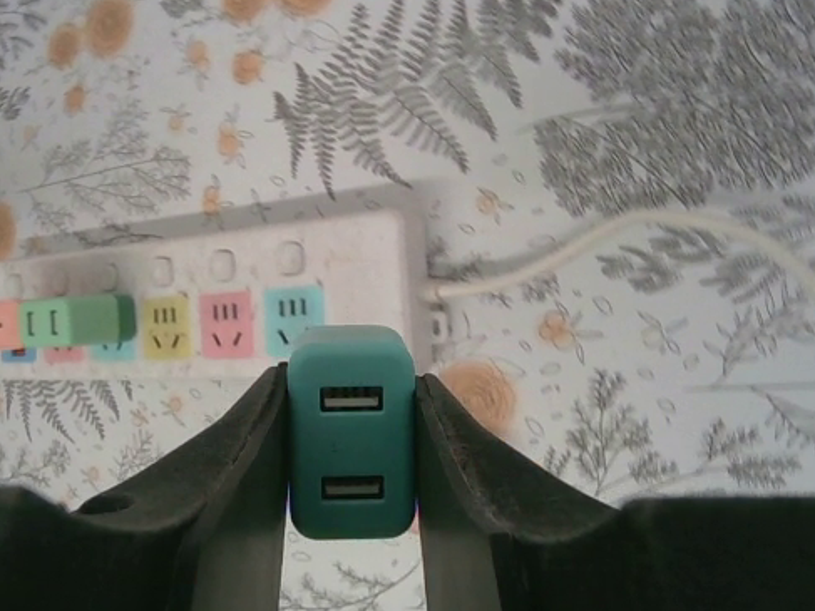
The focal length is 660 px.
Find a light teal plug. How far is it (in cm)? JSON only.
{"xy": [92, 318], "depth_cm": 34.3}
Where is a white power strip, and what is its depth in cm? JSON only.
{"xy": [226, 302], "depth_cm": 34.1}
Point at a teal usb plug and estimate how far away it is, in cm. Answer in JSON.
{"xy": [348, 370], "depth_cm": 12.9}
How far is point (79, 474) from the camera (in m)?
0.438
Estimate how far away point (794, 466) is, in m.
0.256
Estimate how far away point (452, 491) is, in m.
0.082
